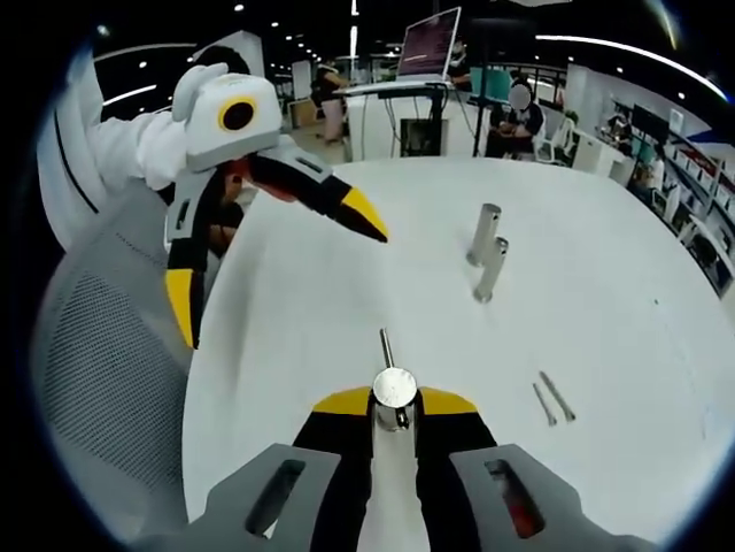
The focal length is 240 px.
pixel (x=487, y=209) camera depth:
20.2 centimetres.
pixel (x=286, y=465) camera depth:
4.8 centimetres.
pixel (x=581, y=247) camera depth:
26.3 centimetres.
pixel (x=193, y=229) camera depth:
12.1 centimetres.
